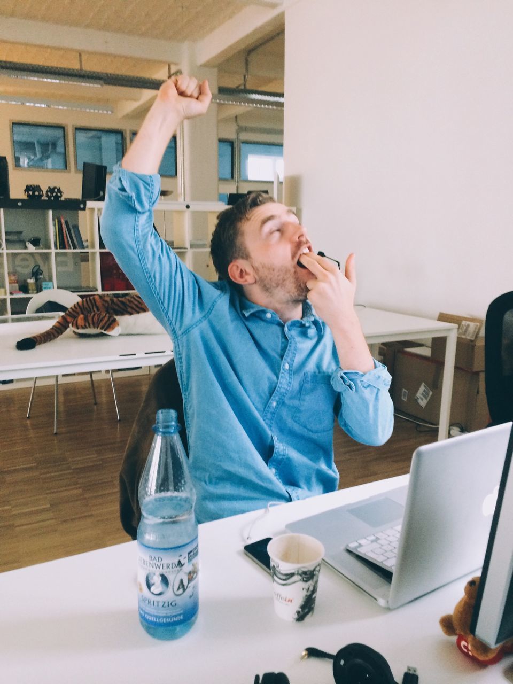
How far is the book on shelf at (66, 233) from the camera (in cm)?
517.6
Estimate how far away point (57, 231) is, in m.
5.16
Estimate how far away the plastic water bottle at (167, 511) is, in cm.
65.9
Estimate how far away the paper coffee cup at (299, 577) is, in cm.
68.8
